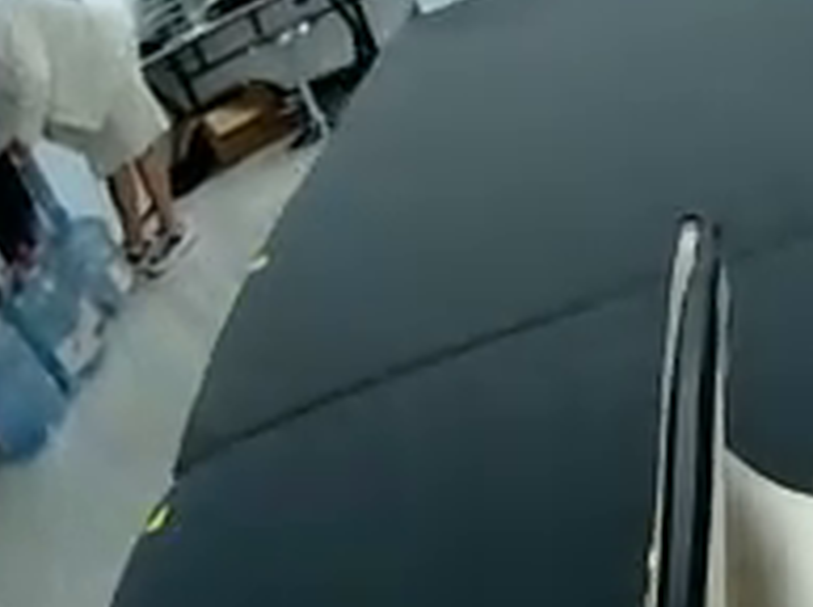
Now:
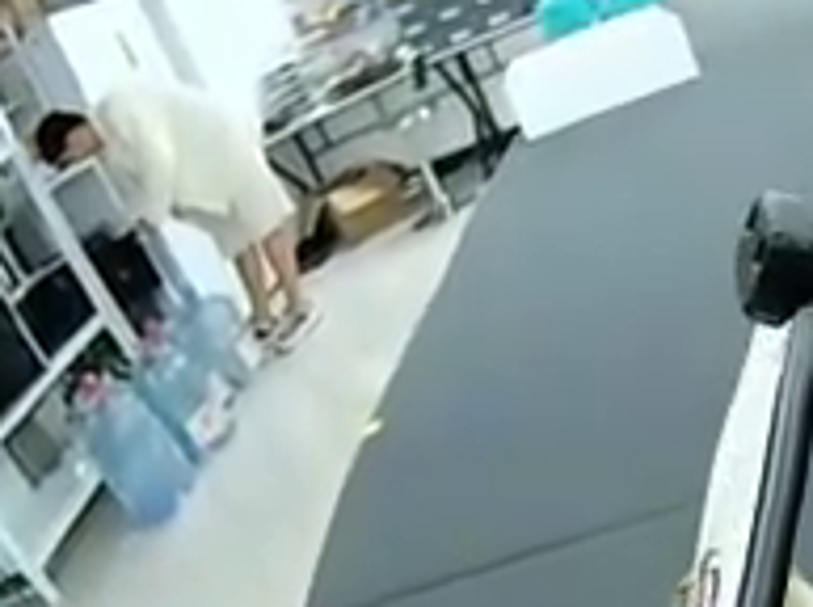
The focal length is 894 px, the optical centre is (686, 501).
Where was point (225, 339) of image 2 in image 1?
[96, 262]
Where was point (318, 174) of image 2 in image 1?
[192, 97]
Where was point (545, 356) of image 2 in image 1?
[457, 179]
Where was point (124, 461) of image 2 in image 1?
out of view
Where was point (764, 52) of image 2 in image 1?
out of view
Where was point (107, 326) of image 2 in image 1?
out of view
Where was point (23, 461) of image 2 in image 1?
out of view
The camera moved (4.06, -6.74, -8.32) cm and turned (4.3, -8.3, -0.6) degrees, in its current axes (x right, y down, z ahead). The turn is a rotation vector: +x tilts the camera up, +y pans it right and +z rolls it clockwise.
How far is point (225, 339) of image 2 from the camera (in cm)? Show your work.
In image 1: (96, 262)
Lens distortion: too large to triangulate
Depth by eye ≈ 353.4 cm
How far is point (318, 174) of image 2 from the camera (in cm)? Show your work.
In image 1: (192, 97)
Lens distortion: too large to triangulate
Depth by eye ≈ 502.7 cm
